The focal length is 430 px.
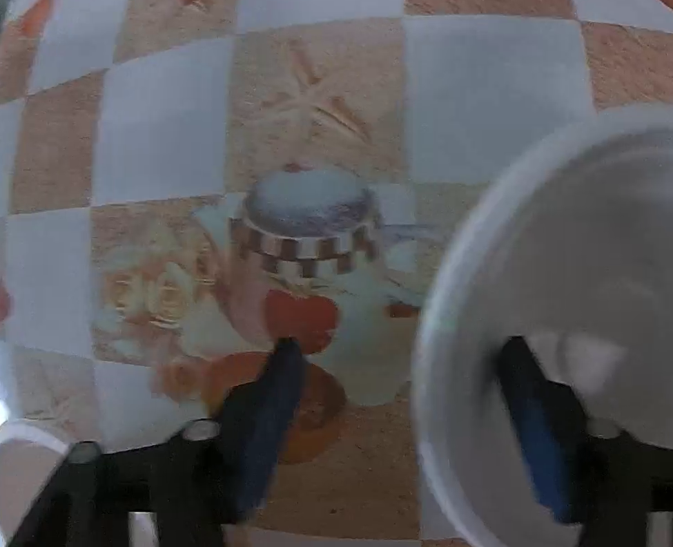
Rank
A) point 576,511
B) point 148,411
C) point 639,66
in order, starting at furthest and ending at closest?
point 148,411, point 639,66, point 576,511

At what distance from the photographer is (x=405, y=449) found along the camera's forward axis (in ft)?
0.396

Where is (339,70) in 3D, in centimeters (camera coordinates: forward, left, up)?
(12.4, 0.1, 6.4)

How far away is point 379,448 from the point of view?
122 mm

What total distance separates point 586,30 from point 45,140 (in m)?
0.219

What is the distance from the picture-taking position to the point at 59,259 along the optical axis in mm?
147

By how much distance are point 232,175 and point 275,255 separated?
0.097 ft

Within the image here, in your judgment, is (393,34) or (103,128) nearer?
(393,34)

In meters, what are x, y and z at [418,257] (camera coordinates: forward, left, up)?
(0.120, -0.023, 0.004)

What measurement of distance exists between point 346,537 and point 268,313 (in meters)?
0.080

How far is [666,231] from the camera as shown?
3.77 inches

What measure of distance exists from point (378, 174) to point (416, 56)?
40 mm

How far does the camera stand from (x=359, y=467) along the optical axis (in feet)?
0.405

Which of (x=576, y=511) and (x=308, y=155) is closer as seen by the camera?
(x=576, y=511)

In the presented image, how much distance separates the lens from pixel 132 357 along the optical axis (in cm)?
13.9

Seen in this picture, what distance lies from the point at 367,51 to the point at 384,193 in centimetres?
4.7

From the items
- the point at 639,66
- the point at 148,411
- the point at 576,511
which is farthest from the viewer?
the point at 148,411

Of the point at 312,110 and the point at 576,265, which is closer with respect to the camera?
the point at 576,265

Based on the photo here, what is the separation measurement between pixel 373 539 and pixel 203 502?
0.281 feet

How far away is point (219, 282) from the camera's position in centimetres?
13.2

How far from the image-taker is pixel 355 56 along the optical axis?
0.123 metres

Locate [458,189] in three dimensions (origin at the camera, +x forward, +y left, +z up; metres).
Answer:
(0.117, -0.035, 0.024)

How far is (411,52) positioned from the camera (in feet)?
0.393
